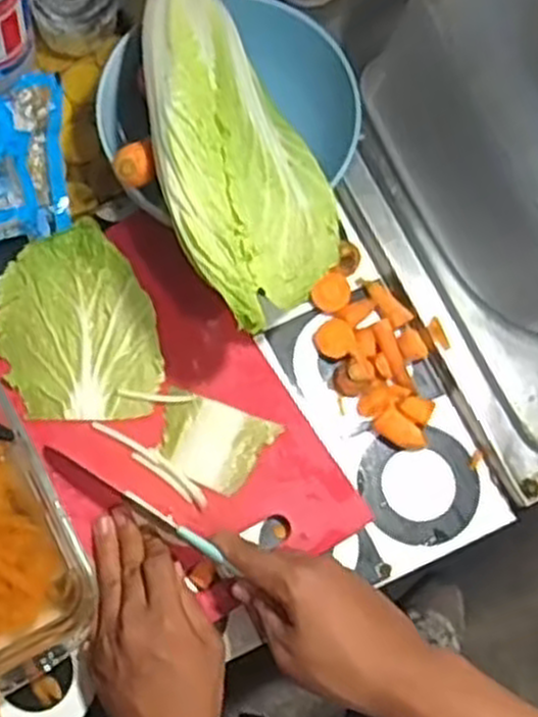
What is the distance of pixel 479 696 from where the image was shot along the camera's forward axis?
42.9 cm

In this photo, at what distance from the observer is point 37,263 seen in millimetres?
589

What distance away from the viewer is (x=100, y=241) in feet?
1.92

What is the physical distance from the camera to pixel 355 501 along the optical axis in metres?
0.57

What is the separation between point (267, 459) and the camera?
0.57 meters

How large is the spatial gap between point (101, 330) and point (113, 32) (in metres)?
0.24

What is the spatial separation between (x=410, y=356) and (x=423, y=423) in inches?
1.99

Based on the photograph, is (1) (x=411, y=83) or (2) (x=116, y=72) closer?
(2) (x=116, y=72)

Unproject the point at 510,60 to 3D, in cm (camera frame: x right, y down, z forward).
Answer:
(17.5, -21.8, 66.5)

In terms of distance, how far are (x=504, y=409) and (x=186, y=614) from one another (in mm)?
273

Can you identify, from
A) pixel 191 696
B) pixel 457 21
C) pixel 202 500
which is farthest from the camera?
pixel 457 21

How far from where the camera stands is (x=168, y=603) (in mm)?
489

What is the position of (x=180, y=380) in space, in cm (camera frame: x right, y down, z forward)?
(-6.6, 1.8, 59.2)

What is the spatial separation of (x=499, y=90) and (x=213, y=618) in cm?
43.4

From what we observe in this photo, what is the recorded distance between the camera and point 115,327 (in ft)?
1.92

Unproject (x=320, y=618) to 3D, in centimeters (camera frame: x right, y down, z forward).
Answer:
(2.8, 15.0, 46.4)

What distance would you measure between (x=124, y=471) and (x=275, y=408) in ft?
0.38

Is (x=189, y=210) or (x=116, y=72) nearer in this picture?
(x=189, y=210)

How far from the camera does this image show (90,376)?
0.57 metres

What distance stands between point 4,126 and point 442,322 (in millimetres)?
339

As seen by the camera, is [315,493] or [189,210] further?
[315,493]

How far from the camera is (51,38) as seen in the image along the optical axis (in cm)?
63.8

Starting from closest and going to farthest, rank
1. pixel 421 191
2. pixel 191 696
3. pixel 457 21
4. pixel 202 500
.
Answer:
pixel 191 696
pixel 202 500
pixel 457 21
pixel 421 191
